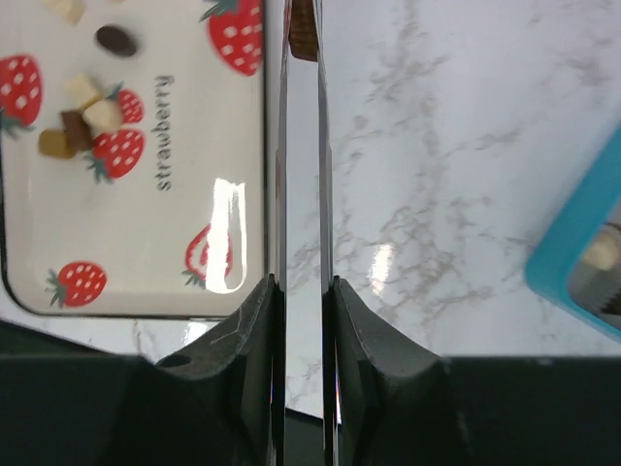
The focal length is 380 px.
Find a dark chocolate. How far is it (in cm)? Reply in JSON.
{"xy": [114, 39], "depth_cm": 33.9}
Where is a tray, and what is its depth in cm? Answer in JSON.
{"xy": [156, 238], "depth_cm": 36.5}
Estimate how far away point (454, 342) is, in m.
0.35
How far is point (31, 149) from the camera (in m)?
0.37
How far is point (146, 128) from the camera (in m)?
0.36
